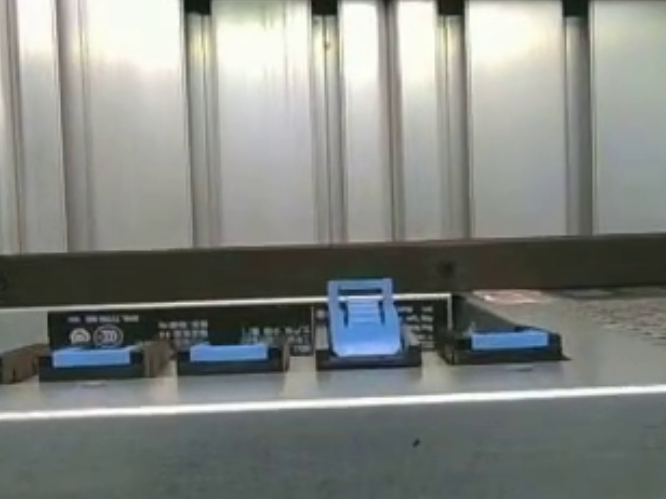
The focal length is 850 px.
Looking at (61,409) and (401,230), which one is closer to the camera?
(61,409)

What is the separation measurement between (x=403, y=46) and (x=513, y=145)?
0.047 meters

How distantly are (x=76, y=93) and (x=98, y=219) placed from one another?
40mm

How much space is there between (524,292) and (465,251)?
2.1 centimetres

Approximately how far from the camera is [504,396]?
0.338 ft

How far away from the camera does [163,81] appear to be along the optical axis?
27.1 cm

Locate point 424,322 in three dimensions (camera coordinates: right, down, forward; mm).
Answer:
(28, 22, 255)

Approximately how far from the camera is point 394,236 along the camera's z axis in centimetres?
27.1

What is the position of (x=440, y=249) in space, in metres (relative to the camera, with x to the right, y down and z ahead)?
(0.032, 0.000, 0.258)

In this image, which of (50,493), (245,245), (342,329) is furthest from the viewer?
(245,245)

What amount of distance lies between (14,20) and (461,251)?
6.19 inches

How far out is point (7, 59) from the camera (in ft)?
0.886

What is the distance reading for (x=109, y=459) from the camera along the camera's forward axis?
102mm

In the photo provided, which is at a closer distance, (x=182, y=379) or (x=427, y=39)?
(x=182, y=379)

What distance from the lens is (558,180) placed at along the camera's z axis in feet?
0.894

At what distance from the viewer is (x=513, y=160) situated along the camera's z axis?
27.2 centimetres

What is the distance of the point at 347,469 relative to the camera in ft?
0.336

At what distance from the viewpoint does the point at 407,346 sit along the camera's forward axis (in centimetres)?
12.8

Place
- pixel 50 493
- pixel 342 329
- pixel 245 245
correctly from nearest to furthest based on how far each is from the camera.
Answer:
pixel 50 493, pixel 342 329, pixel 245 245

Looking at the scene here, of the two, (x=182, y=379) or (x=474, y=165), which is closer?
(x=182, y=379)

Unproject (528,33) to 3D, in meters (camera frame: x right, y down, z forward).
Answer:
(0.062, -0.069, 0.273)

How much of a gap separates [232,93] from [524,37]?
0.094 m

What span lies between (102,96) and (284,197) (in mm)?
65
